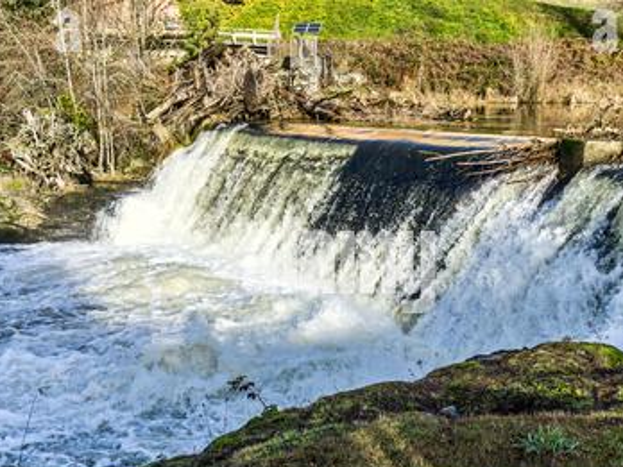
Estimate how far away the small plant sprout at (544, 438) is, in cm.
429.3
